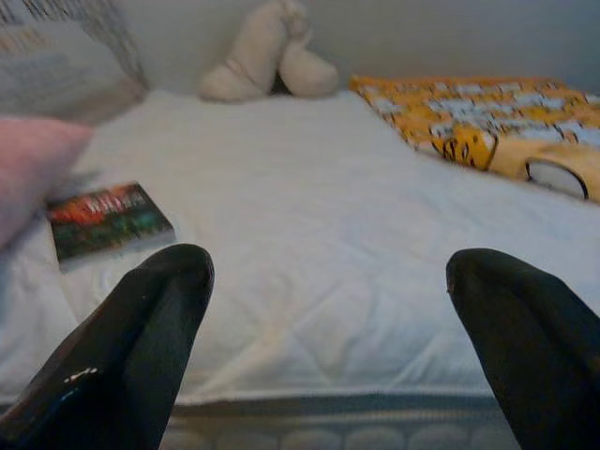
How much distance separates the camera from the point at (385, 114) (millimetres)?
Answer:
Approx. 1072 millimetres
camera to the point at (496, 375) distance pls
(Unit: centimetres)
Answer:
Approx. 8.3 centimetres
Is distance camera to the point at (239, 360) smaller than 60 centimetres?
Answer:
Yes
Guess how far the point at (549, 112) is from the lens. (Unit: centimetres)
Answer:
Approx. 104.4 centimetres
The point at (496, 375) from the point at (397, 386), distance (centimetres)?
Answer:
Approx. 35.3 centimetres
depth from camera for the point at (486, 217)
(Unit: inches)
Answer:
Approx. 22.5 inches
